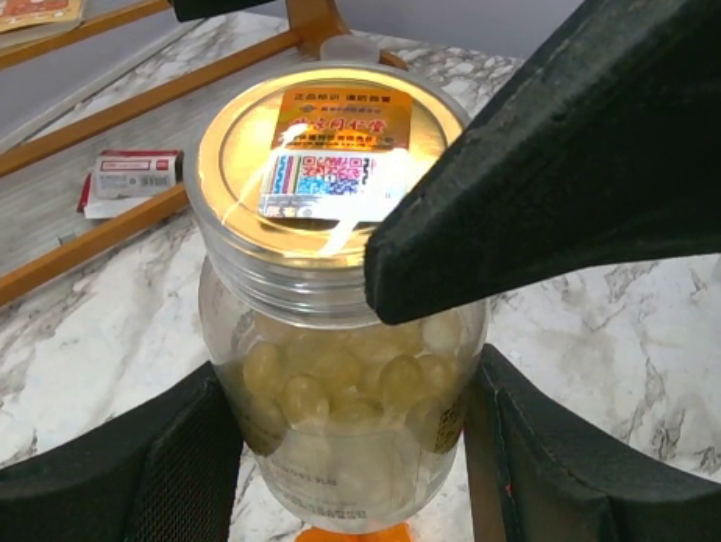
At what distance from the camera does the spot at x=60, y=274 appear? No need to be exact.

Roughly 48 cm

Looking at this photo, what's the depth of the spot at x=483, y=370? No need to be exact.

Roughly 12 cm

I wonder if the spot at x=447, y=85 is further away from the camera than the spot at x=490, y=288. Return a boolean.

True

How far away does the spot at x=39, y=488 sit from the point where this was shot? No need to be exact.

Roughly 7 cm

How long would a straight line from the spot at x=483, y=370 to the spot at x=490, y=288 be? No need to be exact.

Roughly 6 cm

